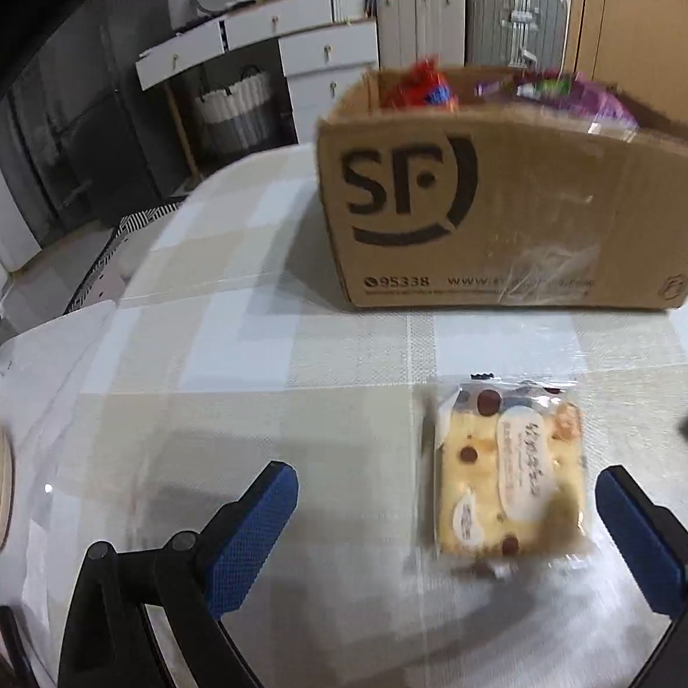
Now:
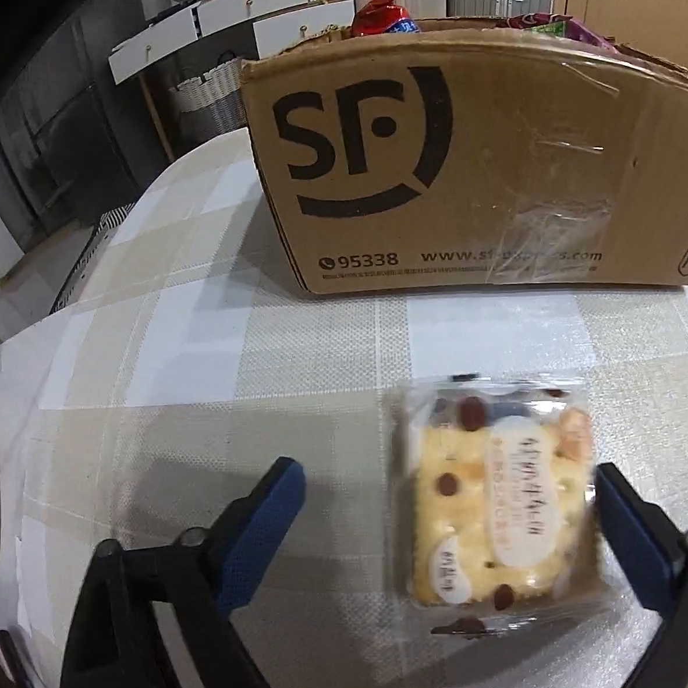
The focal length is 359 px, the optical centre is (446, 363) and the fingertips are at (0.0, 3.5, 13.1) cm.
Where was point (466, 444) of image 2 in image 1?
[482, 426]
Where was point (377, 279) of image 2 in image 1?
[410, 296]
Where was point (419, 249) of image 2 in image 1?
[446, 274]
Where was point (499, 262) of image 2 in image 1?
[509, 287]
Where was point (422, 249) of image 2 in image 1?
[449, 275]
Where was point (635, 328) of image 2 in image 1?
[621, 343]
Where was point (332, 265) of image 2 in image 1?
[375, 283]
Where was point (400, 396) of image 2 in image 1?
[430, 389]
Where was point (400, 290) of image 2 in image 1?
[428, 306]
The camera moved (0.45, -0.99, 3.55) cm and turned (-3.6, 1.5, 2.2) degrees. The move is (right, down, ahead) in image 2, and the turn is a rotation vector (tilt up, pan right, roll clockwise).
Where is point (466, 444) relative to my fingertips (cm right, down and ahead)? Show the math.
In image 1: (482, 426)
Lens distortion: small
With the camera's turn undone = (482, 426) rotated by (3.6, -1.5, -2.2) degrees = (474, 402)
Shift in y = 402 - 444 = -42 px
Pixels from centre = 402 - 363 = 39 px
Depth = (focal length * move down - pixels from centre * move ahead) / shift = (359 * (-0.99) - 39 * 3.55) / (-42) = (-355.41 - 138.45) / (-42) = -493.86 / (-42) = 11.8 cm
Right of the camera = (x - centre x) * depth / focal length = (466 - 446) * 11.8 / 359 = 0.7 cm
Down from the camera = (y - centre y) * depth / focal length = (444 - 363) * 11.8 / 359 = 2.7 cm
Offset = (right, down, depth) - fingertips = (0.7, 2.7, 11.8) - (0.0, 3.5, 13.1) = (0.7, -0.8, -1.3) cm
Would the fingertips close on that exact spot? maybe
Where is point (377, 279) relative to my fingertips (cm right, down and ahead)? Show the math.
In image 1: (410, 296)
Lens distortion: too large to triangulate
Depth ≈ 15.3 cm
Right of the camera ≈ -3.1 cm
Down from the camera ≈ -3.7 cm
Offset = (right, down, depth) - fingertips = (-3.1, -3.7, 15.3) - (0.0, 3.5, 13.1) = (-3.1, -7.2, 2.2) cm
Would the fingertips close on that exact spot? no
